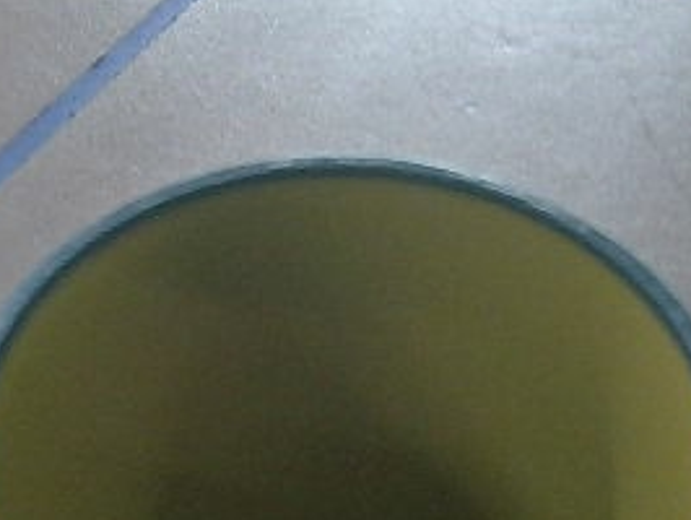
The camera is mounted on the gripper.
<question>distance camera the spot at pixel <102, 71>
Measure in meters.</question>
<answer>0.390 meters</answer>
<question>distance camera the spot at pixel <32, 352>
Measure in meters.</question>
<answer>0.140 meters</answer>
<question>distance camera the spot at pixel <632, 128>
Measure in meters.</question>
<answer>0.366 meters</answer>
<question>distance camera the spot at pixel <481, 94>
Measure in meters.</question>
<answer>0.379 meters</answer>
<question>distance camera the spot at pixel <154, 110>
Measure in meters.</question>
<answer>0.374 meters</answer>
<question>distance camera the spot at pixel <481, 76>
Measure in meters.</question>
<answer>0.387 meters</answer>
